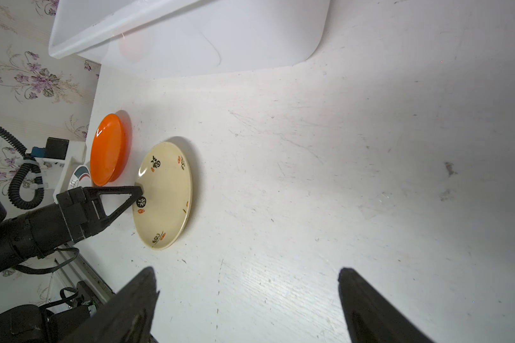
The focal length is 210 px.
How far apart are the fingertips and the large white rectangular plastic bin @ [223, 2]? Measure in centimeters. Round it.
I estimate 16 cm.
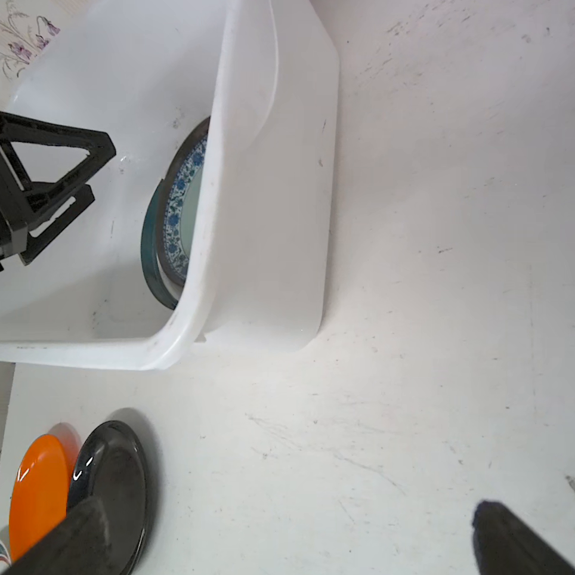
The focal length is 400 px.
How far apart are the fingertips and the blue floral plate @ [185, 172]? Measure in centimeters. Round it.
I estimate 37 cm.
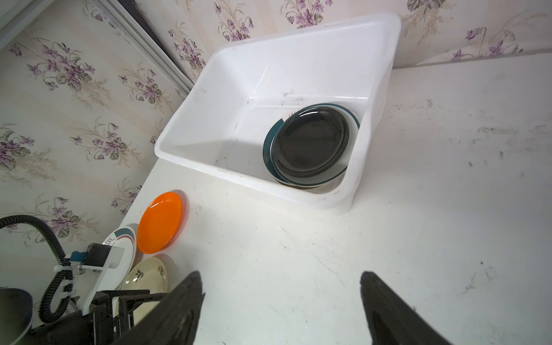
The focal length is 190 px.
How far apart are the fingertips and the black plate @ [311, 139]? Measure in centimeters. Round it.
I estimate 32 cm.
